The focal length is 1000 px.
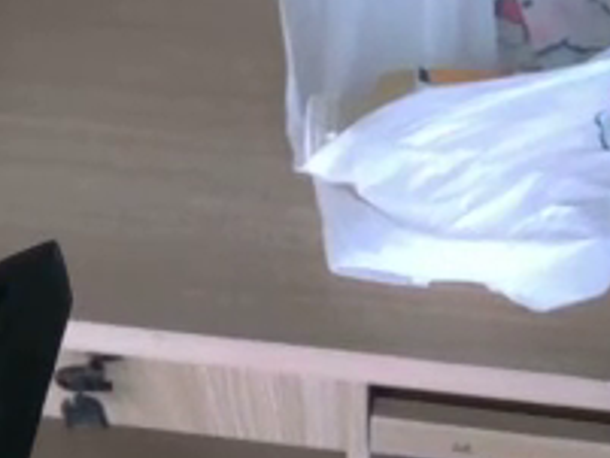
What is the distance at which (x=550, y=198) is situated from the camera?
446mm

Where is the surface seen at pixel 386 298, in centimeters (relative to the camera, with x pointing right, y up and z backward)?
(4.0, -3.5, -49.8)

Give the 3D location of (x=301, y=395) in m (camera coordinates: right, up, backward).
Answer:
(-0.002, -0.092, -0.548)

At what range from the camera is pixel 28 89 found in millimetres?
598

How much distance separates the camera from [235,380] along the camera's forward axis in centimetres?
54.3

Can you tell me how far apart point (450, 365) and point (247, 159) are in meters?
0.166

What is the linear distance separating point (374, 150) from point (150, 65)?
0.182 meters

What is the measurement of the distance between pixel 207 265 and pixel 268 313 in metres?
0.043

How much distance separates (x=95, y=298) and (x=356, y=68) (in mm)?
191

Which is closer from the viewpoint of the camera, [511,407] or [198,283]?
[198,283]

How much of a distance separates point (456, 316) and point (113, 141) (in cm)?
21.6

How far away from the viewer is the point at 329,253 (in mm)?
501

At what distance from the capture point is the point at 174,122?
578 mm

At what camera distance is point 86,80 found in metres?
0.602

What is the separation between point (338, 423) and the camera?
57.5 cm

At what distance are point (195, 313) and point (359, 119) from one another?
124 millimetres

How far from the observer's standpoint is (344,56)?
573 millimetres

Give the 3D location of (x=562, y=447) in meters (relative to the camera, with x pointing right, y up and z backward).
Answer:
(0.143, -0.123, -0.555)

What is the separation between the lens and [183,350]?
1.634 ft
